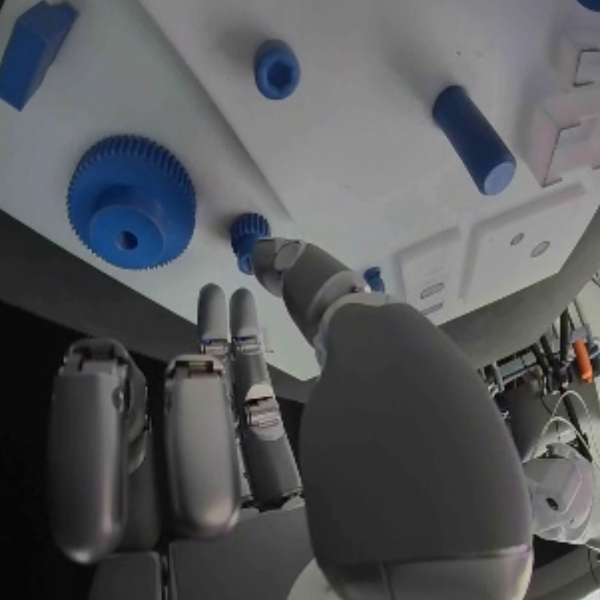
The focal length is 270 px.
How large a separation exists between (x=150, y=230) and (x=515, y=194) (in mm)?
223

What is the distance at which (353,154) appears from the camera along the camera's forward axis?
0.353 feet

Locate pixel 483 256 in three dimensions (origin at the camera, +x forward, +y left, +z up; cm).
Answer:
(19.3, -15.2, 3.4)

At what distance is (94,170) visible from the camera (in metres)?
0.086

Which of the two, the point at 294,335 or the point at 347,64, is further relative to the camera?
the point at 294,335

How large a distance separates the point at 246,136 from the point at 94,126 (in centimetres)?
6.3

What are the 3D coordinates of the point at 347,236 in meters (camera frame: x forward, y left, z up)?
(0.165, -0.030, 0.032)

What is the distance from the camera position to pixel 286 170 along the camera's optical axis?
0.350 ft

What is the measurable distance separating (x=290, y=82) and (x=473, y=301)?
290mm

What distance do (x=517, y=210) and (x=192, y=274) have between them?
0.774 feet

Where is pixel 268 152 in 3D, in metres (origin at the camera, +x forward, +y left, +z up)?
(0.099, 0.012, 0.046)

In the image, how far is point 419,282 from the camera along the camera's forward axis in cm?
20.7

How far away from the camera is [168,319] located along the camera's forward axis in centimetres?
19.9

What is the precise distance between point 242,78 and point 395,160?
72 millimetres

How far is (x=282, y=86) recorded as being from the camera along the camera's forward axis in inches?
2.78

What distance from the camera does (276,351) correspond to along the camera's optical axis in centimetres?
27.9

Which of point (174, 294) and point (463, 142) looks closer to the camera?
point (463, 142)

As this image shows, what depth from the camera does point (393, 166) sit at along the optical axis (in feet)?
0.381

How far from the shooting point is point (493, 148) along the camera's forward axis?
7.3 centimetres

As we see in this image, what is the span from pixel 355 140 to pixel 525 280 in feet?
0.943

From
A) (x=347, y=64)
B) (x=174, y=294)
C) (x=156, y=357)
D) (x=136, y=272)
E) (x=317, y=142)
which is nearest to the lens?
(x=347, y=64)

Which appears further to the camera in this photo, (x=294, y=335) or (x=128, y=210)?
(x=294, y=335)

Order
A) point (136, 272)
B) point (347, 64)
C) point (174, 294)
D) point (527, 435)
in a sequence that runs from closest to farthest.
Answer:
point (347, 64) → point (136, 272) → point (174, 294) → point (527, 435)
